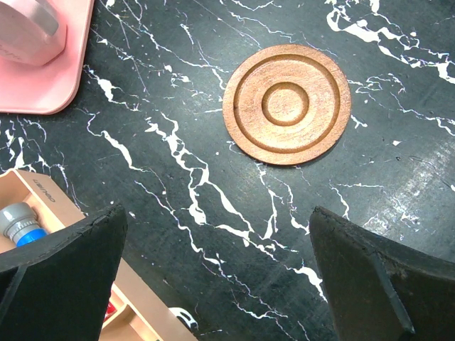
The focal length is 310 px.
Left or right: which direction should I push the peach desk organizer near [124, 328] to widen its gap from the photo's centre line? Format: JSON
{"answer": "left"}
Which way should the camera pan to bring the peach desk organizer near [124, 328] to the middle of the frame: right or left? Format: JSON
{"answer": "left"}
